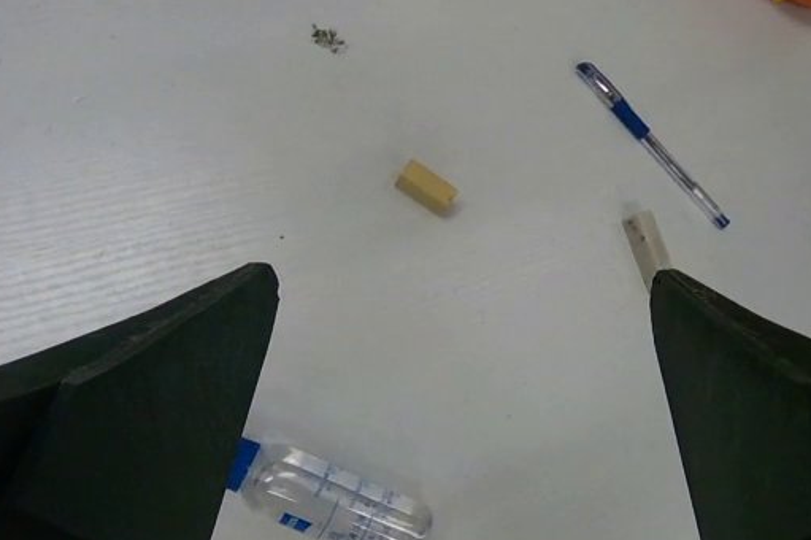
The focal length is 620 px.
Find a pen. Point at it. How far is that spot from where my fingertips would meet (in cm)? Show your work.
Where the fingertips would meet: pixel (459, 278), depth ≈ 14.9 cm
Pen: pixel (595, 80), depth ≈ 41.9 cm
Ahead = object depth - fingertip depth = 41.9 - 14.9 = 27.0 cm
Right of the fingertips ≈ 8.2 cm
Down from the fingertips ≈ -10.3 cm
Straight-line distance = sqrt(ahead^2 + right^2 + down^2) = sqrt(27.0^2 + 8.2^2 + (-10.3)^2) = 30.0 cm
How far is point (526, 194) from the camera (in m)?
0.39
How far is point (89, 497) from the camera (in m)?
0.08
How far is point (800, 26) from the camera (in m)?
0.50
